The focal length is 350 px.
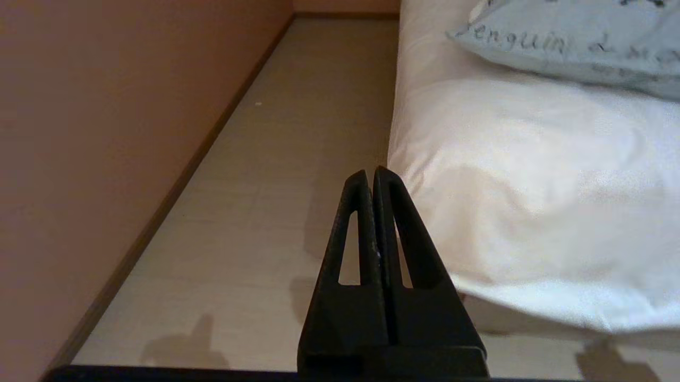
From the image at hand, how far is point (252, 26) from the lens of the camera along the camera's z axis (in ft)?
5.388

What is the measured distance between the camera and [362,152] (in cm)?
127.7

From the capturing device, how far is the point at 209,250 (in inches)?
39.37

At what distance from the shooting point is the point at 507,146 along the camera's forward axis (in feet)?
1.423

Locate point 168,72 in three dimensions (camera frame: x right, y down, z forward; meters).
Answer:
(-0.535, -0.376, 1.058)

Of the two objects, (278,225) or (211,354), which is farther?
(278,225)

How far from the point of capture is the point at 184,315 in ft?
2.846

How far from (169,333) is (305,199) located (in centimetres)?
52.9

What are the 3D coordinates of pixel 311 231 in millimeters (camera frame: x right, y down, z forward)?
(-93, 108, 1036)

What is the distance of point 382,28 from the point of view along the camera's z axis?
2062 mm

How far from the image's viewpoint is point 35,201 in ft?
2.243

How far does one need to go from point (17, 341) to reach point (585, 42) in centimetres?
107.9

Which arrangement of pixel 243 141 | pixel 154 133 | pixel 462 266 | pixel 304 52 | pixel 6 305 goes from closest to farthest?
pixel 462 266 → pixel 6 305 → pixel 154 133 → pixel 243 141 → pixel 304 52

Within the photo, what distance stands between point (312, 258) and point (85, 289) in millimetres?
555

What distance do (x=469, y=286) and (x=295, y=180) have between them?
0.764 metres

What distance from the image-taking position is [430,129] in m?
0.464

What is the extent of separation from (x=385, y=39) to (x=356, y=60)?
0.308 meters

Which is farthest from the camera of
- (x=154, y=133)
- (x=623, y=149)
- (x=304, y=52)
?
(x=304, y=52)

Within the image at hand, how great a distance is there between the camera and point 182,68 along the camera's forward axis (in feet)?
3.707

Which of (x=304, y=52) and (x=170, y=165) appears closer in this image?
(x=170, y=165)

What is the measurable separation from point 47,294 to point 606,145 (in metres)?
1.028

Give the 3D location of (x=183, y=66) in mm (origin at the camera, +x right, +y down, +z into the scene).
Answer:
(-524, -424, 1135)

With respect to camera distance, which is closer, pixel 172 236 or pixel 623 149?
pixel 623 149
